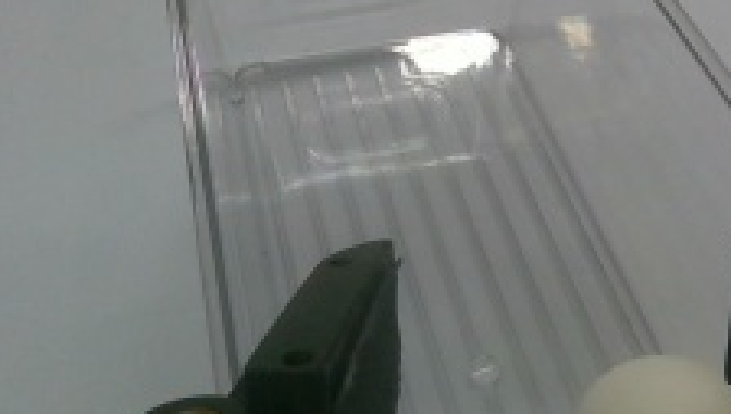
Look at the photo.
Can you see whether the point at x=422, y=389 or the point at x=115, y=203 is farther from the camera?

The point at x=115, y=203

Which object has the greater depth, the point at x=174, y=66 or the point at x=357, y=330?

The point at x=174, y=66

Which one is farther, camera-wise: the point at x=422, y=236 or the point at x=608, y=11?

The point at x=608, y=11

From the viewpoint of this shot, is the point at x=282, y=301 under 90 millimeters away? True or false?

False

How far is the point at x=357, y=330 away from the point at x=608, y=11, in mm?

Roughly 216 millimeters

